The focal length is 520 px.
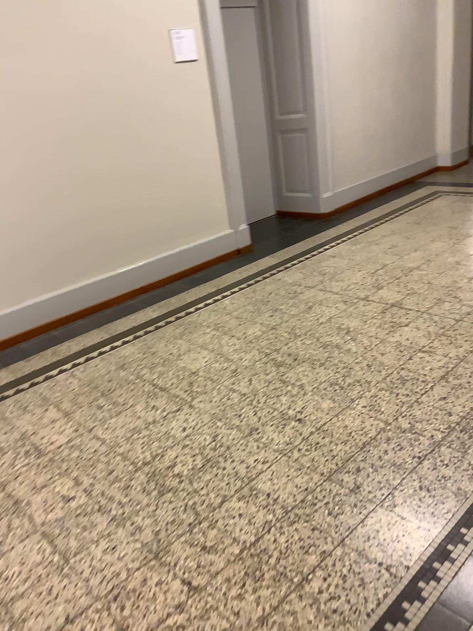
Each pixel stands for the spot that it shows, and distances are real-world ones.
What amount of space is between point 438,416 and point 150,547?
121cm

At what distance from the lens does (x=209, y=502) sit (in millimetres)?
1805

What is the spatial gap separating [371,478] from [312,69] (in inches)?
159

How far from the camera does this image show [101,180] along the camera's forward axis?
11.7 ft

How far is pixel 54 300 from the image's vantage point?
3.47 meters

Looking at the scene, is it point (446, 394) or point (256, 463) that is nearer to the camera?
point (256, 463)

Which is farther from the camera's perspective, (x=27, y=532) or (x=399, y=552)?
(x=27, y=532)

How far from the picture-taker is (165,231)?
4039 millimetres

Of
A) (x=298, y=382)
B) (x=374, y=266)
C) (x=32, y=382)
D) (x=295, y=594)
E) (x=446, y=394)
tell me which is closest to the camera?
(x=295, y=594)

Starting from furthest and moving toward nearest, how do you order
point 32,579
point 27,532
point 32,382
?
1. point 32,382
2. point 27,532
3. point 32,579

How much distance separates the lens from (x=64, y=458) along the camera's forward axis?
214 centimetres

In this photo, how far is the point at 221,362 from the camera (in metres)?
2.75

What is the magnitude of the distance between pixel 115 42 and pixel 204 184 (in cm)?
121

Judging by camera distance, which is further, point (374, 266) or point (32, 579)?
point (374, 266)

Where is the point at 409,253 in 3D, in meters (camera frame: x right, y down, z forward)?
(1.30, -0.41, 3.92)

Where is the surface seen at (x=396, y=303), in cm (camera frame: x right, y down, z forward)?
(97, -3, 314)

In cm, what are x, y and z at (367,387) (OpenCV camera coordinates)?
(59, 35, 236)

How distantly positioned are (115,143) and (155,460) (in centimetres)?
237

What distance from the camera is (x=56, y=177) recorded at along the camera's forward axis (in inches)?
132

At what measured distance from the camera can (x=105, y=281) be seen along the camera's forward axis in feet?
12.2

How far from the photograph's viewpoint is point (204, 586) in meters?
1.50

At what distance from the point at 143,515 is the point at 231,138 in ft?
10.7

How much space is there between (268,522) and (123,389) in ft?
3.84
